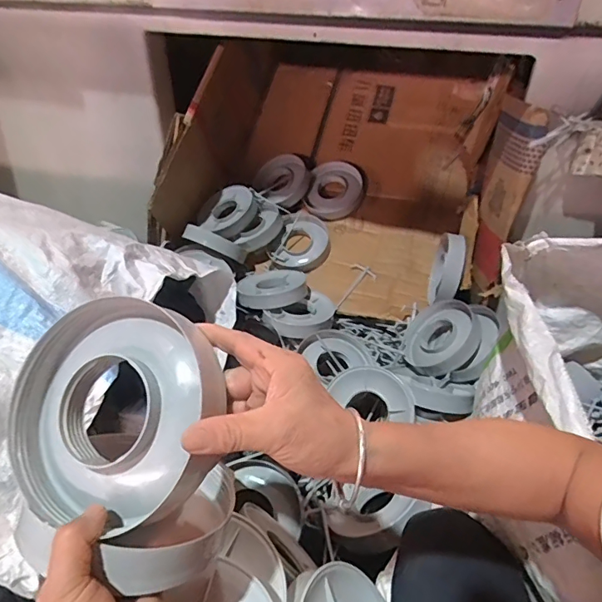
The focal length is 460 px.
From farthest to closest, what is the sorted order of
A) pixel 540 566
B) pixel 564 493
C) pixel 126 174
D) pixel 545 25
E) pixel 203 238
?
pixel 126 174 → pixel 203 238 → pixel 545 25 → pixel 540 566 → pixel 564 493

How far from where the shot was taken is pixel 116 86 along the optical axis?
112.0 centimetres

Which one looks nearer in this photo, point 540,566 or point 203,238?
point 540,566

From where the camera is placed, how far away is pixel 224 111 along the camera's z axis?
1.37 meters

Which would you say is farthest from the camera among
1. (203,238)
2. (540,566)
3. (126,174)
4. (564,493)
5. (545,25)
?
(126,174)

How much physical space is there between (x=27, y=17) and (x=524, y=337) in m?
1.30

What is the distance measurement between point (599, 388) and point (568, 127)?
41.3cm

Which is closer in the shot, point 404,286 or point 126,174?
point 404,286

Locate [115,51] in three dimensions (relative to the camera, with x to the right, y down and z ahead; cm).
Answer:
(-42.5, -57.3, 106.7)

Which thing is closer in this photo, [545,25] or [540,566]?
[540,566]

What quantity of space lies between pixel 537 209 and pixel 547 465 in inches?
23.92

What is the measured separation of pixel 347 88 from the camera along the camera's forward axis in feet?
4.27

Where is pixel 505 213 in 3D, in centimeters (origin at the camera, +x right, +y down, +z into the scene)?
(36.5, -15.7, 83.2)

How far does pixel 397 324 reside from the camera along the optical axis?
101.7 cm

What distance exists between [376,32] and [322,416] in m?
0.77

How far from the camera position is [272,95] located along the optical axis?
1.41m

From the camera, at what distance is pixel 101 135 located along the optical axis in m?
1.24

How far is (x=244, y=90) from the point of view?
53.13 inches

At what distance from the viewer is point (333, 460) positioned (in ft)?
0.96

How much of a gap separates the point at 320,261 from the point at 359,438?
2.794 feet

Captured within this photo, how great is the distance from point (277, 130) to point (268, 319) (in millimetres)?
790

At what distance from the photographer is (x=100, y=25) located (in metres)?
1.05

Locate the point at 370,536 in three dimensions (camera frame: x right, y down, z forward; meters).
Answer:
(0.095, 0.324, 0.639)
